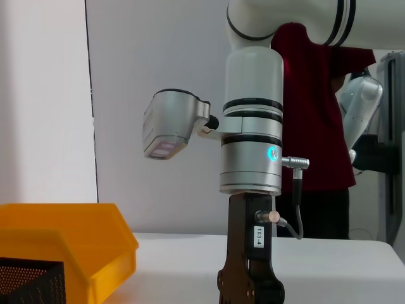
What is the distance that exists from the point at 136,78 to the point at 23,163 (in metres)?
0.312

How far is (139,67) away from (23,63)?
0.844 feet

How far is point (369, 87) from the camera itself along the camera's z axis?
155.3 cm

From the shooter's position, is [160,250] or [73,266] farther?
[160,250]

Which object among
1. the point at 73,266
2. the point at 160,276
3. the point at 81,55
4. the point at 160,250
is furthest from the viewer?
the point at 81,55

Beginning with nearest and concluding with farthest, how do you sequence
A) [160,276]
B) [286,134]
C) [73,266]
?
[73,266]
[160,276]
[286,134]

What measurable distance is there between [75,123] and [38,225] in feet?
0.931

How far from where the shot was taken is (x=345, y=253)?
668mm

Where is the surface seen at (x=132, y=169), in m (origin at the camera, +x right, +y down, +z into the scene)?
(-0.147, 0.036, 0.864)

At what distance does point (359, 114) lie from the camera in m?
1.577

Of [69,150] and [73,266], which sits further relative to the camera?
[69,150]

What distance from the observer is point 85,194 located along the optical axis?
32.77 inches

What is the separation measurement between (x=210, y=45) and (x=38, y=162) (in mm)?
415

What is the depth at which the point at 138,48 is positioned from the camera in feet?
2.769

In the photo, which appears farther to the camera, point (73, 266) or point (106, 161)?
point (106, 161)

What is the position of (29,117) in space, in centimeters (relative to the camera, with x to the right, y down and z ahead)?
(-28.7, -6.2, 66.1)

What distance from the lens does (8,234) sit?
43.8 centimetres

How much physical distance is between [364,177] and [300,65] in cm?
122.8

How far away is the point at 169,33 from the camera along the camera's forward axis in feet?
2.725

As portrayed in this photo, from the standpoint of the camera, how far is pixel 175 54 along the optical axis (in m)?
0.832

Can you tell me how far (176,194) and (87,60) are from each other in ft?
1.159

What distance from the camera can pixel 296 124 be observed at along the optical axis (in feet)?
3.227

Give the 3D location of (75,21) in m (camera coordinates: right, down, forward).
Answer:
(-0.256, -0.277, 0.813)
